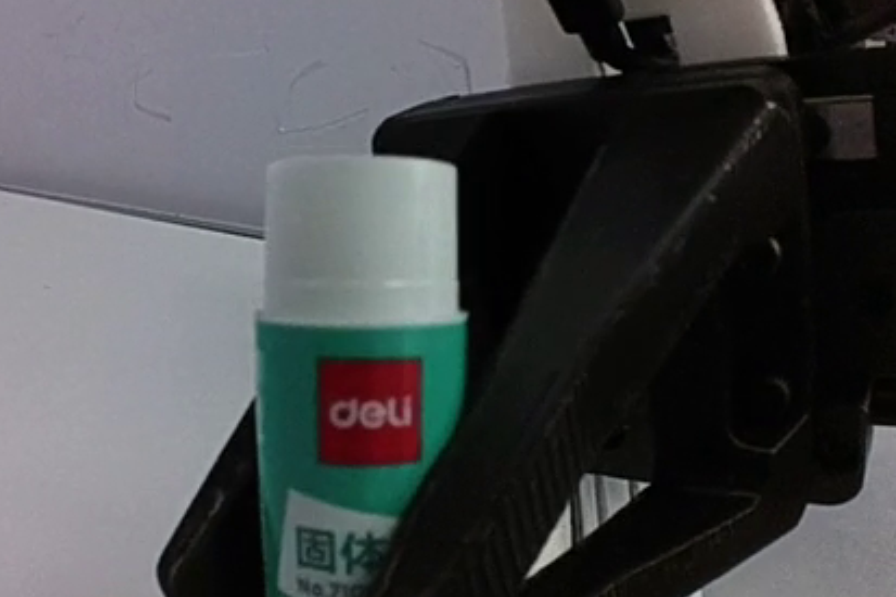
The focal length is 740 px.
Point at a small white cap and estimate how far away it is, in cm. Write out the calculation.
Pixel: (356, 229)
Edge pixels: (265, 242), (456, 242)
Size in the image = 456 - 265 = 191 px
True size ≈ 1.6 cm
Depth = focal length · true size / size in the image = 740 · 1.6 / 191 = 6.2 cm
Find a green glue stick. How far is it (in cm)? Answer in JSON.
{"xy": [361, 322], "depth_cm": 5.8}
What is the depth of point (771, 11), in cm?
10.5
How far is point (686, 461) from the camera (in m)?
0.093
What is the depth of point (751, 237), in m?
0.079
